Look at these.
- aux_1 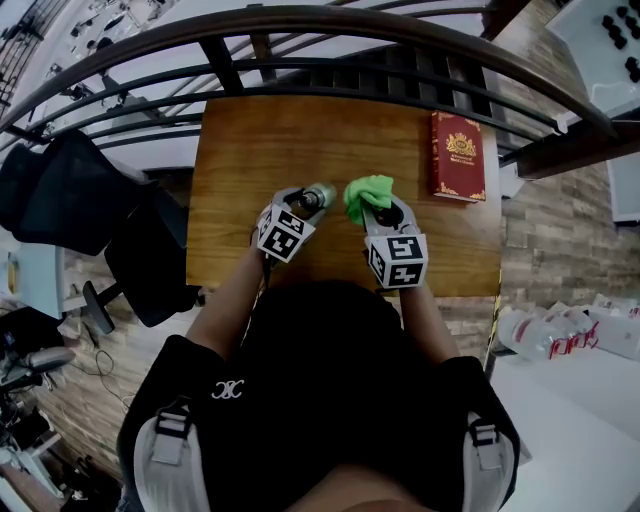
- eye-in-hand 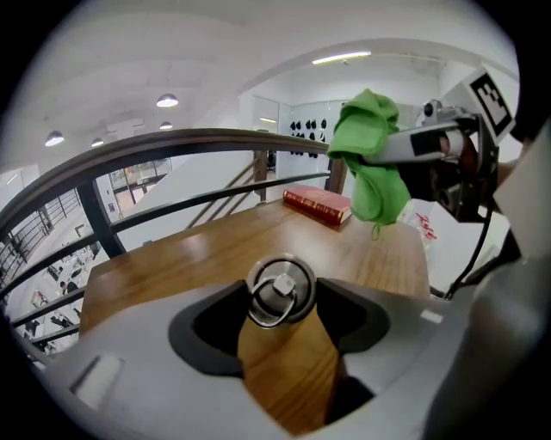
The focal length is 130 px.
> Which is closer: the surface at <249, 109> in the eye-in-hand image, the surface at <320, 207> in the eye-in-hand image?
the surface at <320, 207> in the eye-in-hand image
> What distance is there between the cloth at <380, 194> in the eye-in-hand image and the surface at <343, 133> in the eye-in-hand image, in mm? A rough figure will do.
61 mm
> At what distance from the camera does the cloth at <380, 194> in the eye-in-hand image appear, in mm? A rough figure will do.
93 mm
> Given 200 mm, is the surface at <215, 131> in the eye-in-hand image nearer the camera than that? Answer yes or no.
no
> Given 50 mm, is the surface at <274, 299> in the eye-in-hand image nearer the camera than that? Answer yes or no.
no
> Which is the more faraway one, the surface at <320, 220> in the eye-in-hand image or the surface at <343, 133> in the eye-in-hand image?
the surface at <320, 220> in the eye-in-hand image
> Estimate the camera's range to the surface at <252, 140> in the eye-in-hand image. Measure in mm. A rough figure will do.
449 mm
